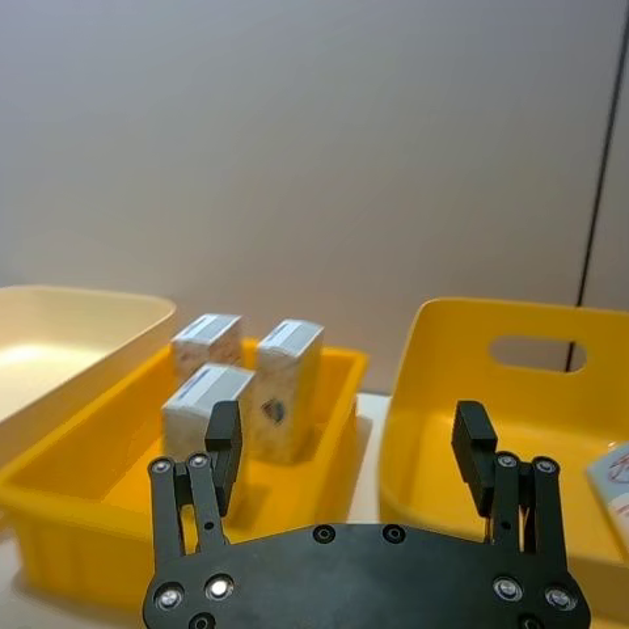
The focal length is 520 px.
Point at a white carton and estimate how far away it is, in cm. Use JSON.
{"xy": [290, 350], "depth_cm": 37.3}
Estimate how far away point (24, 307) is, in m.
0.604
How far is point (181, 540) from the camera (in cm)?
12.9
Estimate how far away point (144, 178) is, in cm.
52.6
